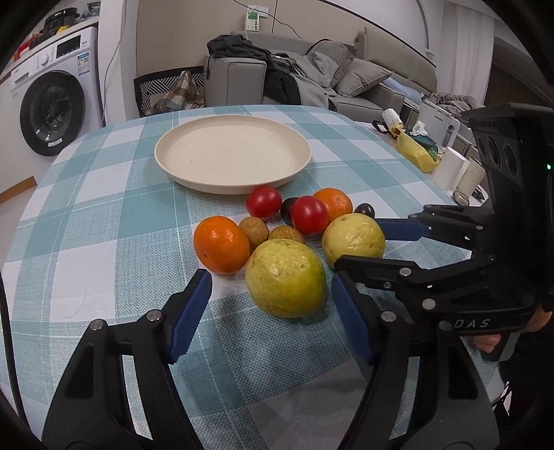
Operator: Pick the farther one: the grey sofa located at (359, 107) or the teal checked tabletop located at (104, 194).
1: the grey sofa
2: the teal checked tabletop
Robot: 1
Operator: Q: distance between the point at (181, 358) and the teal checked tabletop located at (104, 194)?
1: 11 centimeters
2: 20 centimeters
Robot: 2
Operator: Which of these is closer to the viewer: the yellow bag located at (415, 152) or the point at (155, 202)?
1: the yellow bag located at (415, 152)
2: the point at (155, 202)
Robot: 2
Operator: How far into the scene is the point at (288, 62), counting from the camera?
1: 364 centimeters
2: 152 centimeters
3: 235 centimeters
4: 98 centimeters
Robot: 4
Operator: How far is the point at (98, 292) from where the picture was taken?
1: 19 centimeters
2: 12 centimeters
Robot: 2
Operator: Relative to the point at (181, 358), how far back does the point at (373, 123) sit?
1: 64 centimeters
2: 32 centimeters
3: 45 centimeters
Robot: 1
